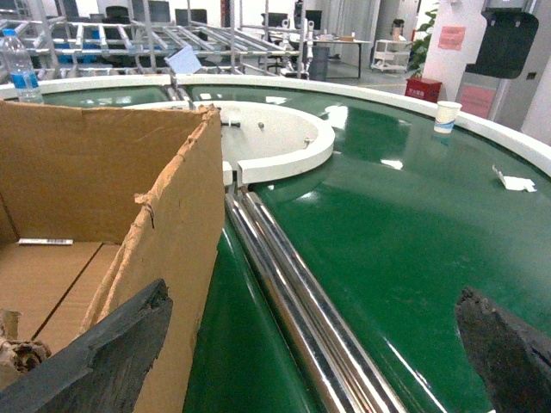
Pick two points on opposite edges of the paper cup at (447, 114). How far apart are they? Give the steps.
Actual size ≈ 10.5 cm
Edge pixels: (444, 133), (450, 101)
Apparent size = √((450 − 444)² + (133 − 101)²) = 33 px
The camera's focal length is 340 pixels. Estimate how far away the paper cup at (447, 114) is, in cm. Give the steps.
Depth = focal length × actual size ÷ apparent size = 340 × 10.5 ÷ 33 = 108.2 cm
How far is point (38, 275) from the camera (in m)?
0.405
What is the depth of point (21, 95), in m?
1.053
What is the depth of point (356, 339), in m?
0.361
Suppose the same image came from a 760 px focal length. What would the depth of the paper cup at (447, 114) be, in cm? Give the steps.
Depth = focal length × actual size ÷ apparent size = 760 × 10.5 ÷ 33 = 241.8 cm
